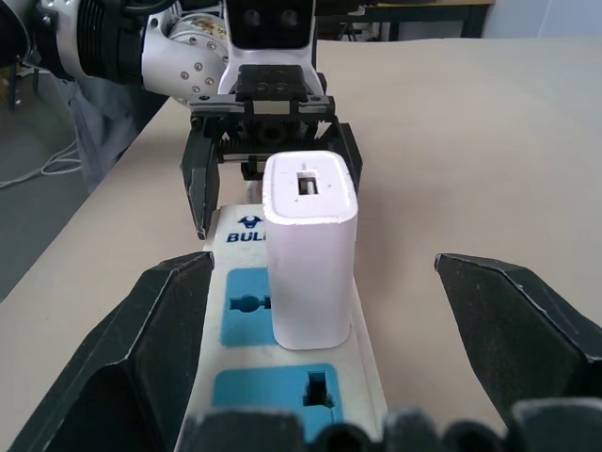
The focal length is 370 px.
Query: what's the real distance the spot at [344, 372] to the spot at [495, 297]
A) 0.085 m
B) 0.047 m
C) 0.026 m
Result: B)
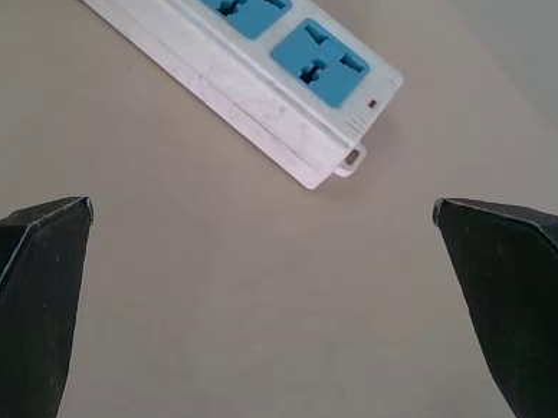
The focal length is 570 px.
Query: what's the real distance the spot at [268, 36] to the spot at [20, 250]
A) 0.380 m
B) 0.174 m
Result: B)
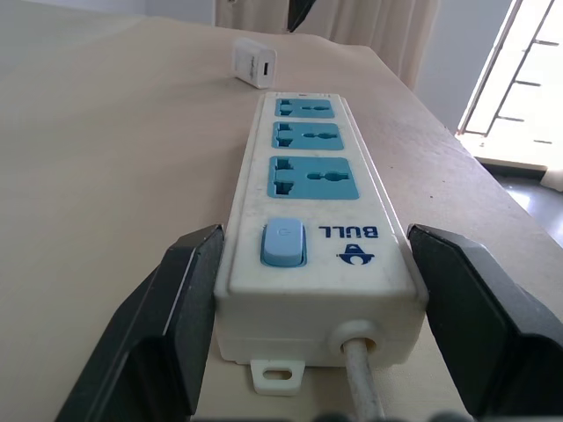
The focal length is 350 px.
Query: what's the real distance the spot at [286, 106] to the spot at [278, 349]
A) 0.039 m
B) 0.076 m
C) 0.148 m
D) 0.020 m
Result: C)
